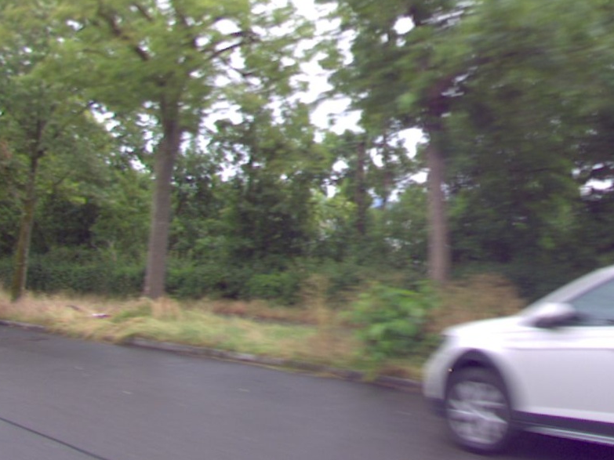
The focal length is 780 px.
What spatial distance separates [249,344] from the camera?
1232 centimetres

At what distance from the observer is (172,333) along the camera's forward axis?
13.8 metres

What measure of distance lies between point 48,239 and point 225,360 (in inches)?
938

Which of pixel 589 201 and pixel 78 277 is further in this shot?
pixel 78 277

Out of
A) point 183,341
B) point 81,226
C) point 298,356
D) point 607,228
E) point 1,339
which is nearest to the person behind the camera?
point 298,356

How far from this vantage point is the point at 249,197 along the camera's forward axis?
21372mm

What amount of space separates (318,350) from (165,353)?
11.5 feet

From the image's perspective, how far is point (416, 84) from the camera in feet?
33.2

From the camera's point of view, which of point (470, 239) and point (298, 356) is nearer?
point (298, 356)

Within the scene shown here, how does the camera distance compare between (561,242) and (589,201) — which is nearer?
(589,201)

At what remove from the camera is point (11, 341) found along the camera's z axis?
53.8ft

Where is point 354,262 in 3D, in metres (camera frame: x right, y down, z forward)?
(1.33, 0.87, 21.25)

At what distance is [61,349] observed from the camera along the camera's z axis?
1443cm

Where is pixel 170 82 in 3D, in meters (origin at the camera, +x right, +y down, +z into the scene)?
(-2.35, -2.56, 14.85)

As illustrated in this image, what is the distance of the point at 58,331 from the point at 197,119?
5168 millimetres

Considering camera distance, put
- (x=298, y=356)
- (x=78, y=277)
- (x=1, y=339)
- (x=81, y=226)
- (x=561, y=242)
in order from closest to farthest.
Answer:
(x=298, y=356) → (x=561, y=242) → (x=1, y=339) → (x=78, y=277) → (x=81, y=226)

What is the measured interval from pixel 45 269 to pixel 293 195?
11114mm

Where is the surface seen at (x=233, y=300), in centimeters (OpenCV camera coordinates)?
(-195, 192, 2269)

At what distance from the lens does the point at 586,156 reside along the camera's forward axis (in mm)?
13082

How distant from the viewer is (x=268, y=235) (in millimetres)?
23168

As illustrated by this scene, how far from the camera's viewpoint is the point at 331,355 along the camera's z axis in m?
10.5

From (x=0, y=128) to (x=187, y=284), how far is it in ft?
22.2

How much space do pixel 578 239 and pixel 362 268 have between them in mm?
6614
